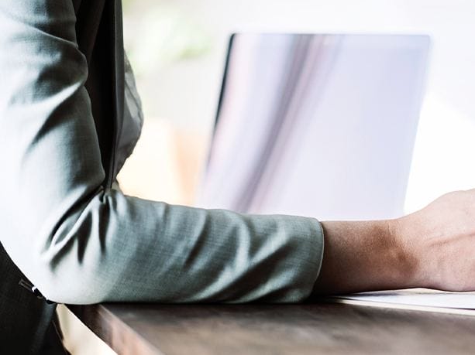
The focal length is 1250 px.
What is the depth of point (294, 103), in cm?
153.9
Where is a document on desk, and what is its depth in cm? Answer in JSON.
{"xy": [465, 299], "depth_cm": 110.6}
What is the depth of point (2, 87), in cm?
104.8
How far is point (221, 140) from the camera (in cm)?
160.3
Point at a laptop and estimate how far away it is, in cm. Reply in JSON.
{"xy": [315, 124], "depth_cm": 150.8}
